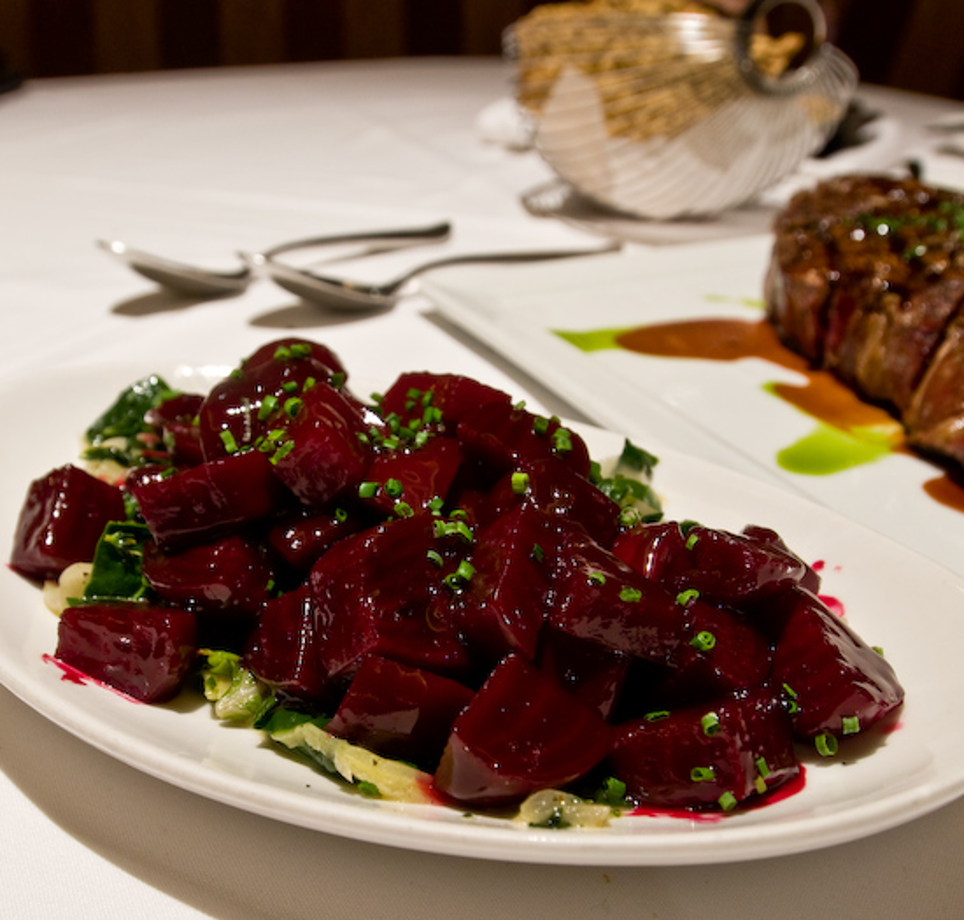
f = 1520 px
Q: Based on this photo, what's the distance between the diced beet at pixel (x=710, y=563) and the green leafy vegetable at pixel (x=120, y=565)? Use metres. Roughly is fine.
A: Somewhere around 0.12 meters.
Q: What is the depth value of the point at (x=954, y=533)? Use metres. Roughly is fine.
A: 0.38 meters from the camera.
Q: What's the depth of the green leafy vegetable at pixel (x=120, y=565) in this frame? Use metres. Roughly is fine.
A: About 0.31 meters from the camera.
Q: How far is the diced beet at pixel (x=710, y=563) from me, looking through this camera? Use metres. Roughly is fine.
A: 0.29 meters or so.
Q: Find the distance between the point at (x=705, y=785) and the camera. Use metres. Roughly is fine.
A: It's 0.26 meters away.
Q: How far is the red beet cube at pixel (x=707, y=752) from where the picture was taken? Use metres. Roughly is fine.
A: Roughly 0.27 meters from the viewpoint.
Q: Please determine how far apart the point at (x=705, y=785) and the point at (x=877, y=629) are. Use metres. Roughly is fine.
A: approx 0.07 meters
Q: How far into the scene is the point at (x=654, y=617), counting from the camera? Use metres. Roughly is fine.
A: Depth: 0.27 meters.
